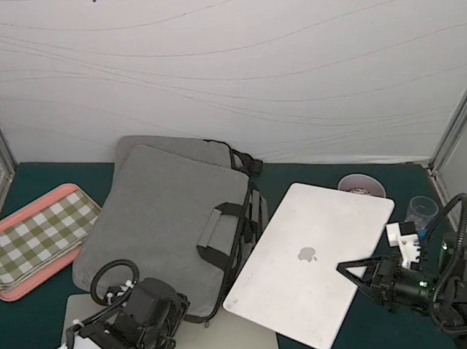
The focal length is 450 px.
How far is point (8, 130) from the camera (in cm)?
116.4
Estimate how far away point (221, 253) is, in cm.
96.0
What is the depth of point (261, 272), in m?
0.85
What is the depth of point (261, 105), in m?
1.14
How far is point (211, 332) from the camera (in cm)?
91.7
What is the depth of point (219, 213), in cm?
100.2
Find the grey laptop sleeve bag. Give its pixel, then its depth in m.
(194, 225), 0.981 m
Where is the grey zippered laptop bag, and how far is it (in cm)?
(220, 152), 116.0 cm
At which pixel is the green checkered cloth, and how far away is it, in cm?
(8, 256), 104.2 cm
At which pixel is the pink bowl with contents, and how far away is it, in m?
(367, 184), 1.143 m
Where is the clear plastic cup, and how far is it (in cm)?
(418, 210), 106.8 cm
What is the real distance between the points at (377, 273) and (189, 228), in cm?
40.7
